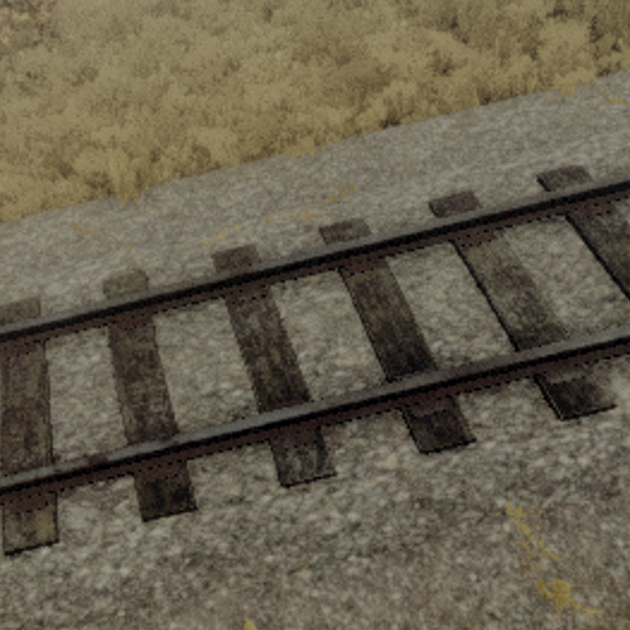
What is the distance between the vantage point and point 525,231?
723cm

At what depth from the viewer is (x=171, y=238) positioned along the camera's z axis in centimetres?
753

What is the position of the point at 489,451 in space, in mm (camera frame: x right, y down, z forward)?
(1201, 988, 5775)

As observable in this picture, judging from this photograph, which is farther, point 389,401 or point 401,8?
point 401,8

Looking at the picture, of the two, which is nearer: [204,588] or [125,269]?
[204,588]

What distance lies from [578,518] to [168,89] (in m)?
6.84

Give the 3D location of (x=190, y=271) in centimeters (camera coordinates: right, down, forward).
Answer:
(-118, -40, 702)

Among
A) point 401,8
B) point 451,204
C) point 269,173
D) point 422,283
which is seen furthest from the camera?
point 401,8

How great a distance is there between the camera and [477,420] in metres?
5.95

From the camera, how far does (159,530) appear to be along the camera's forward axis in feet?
17.5

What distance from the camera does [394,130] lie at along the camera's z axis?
8592mm

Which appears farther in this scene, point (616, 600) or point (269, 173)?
point (269, 173)

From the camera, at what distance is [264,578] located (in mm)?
5284

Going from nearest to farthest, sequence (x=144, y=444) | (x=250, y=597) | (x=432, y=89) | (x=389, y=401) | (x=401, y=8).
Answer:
1. (x=250, y=597)
2. (x=144, y=444)
3. (x=389, y=401)
4. (x=432, y=89)
5. (x=401, y=8)

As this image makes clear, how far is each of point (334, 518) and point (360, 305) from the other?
1930 mm

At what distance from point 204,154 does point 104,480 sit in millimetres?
4662

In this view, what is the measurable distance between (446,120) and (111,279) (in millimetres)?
4048

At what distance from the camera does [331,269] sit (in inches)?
272

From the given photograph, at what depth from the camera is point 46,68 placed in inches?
388

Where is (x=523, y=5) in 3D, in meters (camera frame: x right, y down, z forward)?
(2.40, -3.72, 10.00)

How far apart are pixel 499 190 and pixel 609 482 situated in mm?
2998

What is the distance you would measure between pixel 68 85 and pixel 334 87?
354cm

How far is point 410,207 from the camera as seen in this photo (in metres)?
7.49
